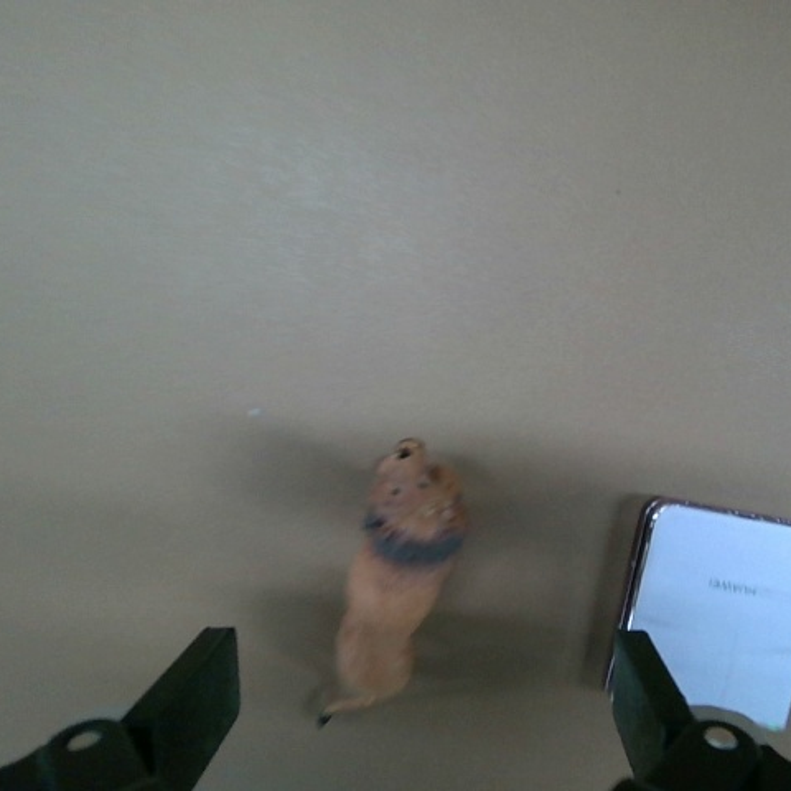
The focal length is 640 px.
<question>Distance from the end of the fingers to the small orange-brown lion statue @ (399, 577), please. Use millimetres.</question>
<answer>Around 47 mm to the small orange-brown lion statue @ (399, 577).</answer>
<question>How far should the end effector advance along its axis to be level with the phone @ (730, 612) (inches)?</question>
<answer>3.3 in more.</answer>
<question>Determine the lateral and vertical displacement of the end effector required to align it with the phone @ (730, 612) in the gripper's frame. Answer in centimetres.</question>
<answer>The sideways and vertical offset from the gripper's axis to the phone @ (730, 612) is 11.3 cm right and 2.7 cm down.</answer>
